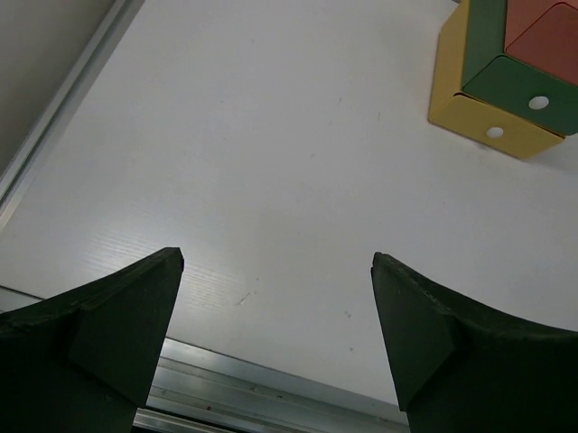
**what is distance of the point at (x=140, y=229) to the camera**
Somewhere near 15.8 in.

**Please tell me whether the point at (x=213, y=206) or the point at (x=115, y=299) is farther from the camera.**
The point at (x=213, y=206) lies farther out.

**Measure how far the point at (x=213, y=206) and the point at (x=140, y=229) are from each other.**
It comes to 3.4 in.

